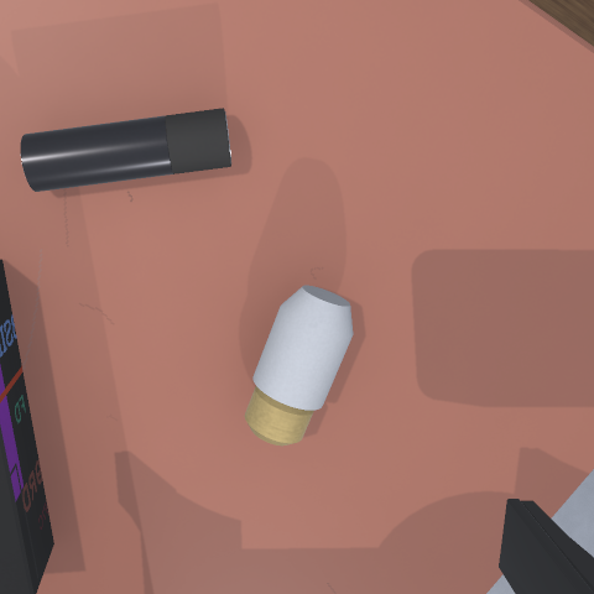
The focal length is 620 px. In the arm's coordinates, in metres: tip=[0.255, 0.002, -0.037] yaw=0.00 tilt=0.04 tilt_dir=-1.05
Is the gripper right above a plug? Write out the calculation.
Plug: pixel (298, 364)
Where the gripper would land: (226, 397)
Error right in the image ≈ 0.018 m
Error up in the image ≈ 0.018 m
Image right, in the arm's axes = (cos(yaw), sin(yaw)) = (cos(0.00), sin(0.00)) = (1.000, 0.000)
Image up, in the arm's axes = (-sin(yaw), cos(yaw)) = (0.000, 1.000)
Move = error right × image right + error up × image up = 0.018 × (1.000, 0.000) + 0.018 × (0.000, 1.000) = (0.018, 0.018) m
Goal = tip + move = (0.255, 0.002) + (0.018, 0.018) = (0.273, 0.020) m
Length of the move = √(0.018² + 0.018²) = 0.025 m
Lined up (within 0.02 m)? 0.025 ≥ 0.02, so no
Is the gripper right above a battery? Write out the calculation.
Battery: pixel (126, 150)
Where the gripper would land: (226, 397)
Error right in the image ≈ -0.023 m
Error up in the image ≈ 0.071 m
Image right, in the arm's axes = (cos(yaw), sin(yaw)) = (cos(0.00), sin(0.00)) = (1.000, 0.000)
Image up, in the arm's axes = (-sin(yaw), cos(yaw)) = (0.000, 1.000)
Move = error right × image right + error up × image up = -0.023 × (1.000, 0.000) + 0.071 × (0.000, 1.000) = (-0.023, 0.071) m
Goal = tip + move = (0.255, 0.002) + (-0.023, 0.071) = (0.232, 0.073) m
Length of the move = √((-0.023)² + 0.071²) = 0.075 m
Lined up (within 0.02 m)? 0.075 ≥ 0.02, so no
